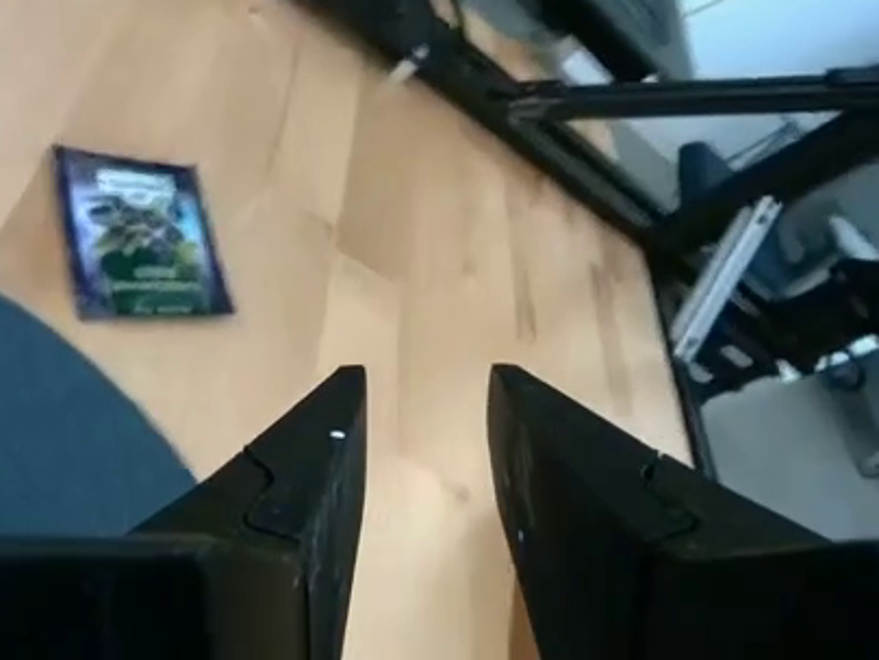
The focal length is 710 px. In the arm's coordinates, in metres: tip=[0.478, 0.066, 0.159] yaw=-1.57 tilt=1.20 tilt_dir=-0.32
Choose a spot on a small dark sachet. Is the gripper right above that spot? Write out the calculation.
Small dark sachet: pixel (142, 255)
Spot straight below the gripper: (60, 634)
Gap right in the image: about -0.010 m (measured parallel to the ground, though from here the point appears right of the landing spot)
Gap up in the image: about 0.141 m
Image right, in the arm's axes = (cos(yaw), sin(yaw)) = (cos(-1.57), sin(-1.57)) = (0.001, -1.000)
Image up, in the arm's axes = (-sin(yaw), cos(yaw)) = (1.000, 0.001)
Move = gap right * image right + gap up * image up = -0.010 * (0.001, -1.000) + 0.141 * (1.000, 0.001) = (0.141, 0.010) m
Goal = tip + move = (0.478, 0.066) + (0.141, 0.010) = (0.619, 0.076) m
Length of the move = sqrt(0.141^2 + 0.010^2) = 0.141 m
Lined up (within 0.02 m)? 0.141 >= 0.02, so no
